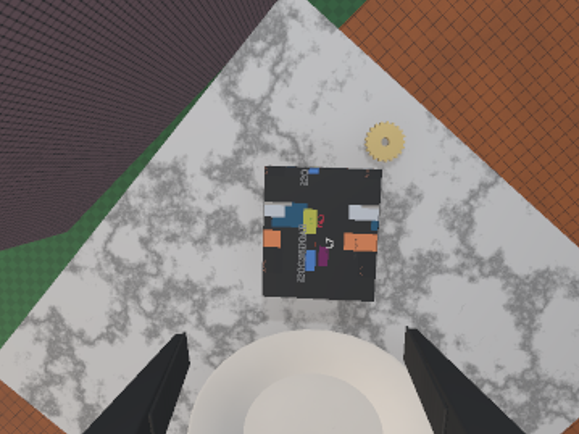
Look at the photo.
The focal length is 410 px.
| the plate near 323,417/the box near 320,233 farther from lens | The plate |
| the surface at 521,87/the surface at 184,391 farther from lens | The surface at 184,391 |
| the gear near 387,134 z distance from camera | 33 cm |
| depth to the surface at 329,73 | 33 cm |
| the surface at 289,317 observed depth | 36 cm |
| camera range to the surface at 154,236 | 36 cm |
| distance camera to the surface at 200,373 | 38 cm |
